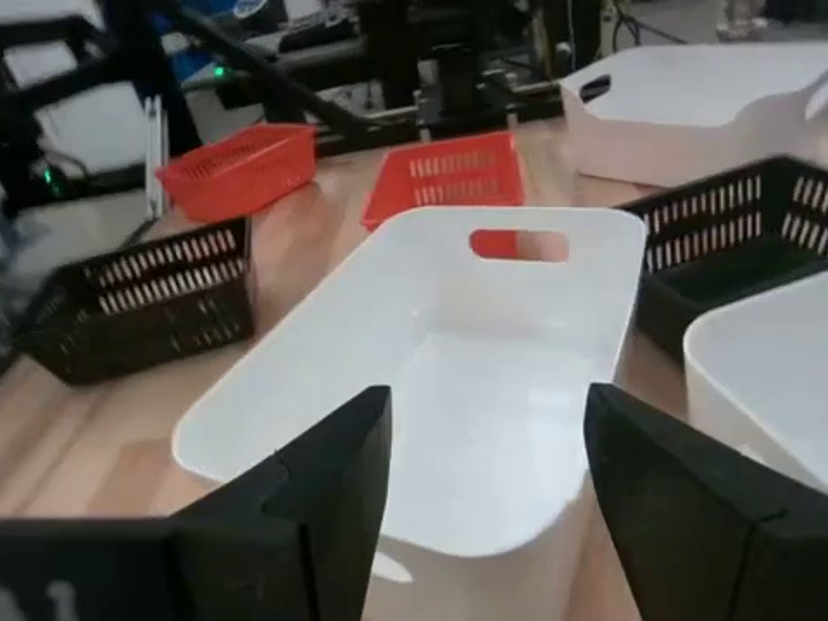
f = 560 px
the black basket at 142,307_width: 15.0 cm
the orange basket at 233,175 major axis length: 15.4 cm
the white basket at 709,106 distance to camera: 50.4 cm
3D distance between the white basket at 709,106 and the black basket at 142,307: 49.7 cm
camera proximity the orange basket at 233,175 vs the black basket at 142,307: The black basket
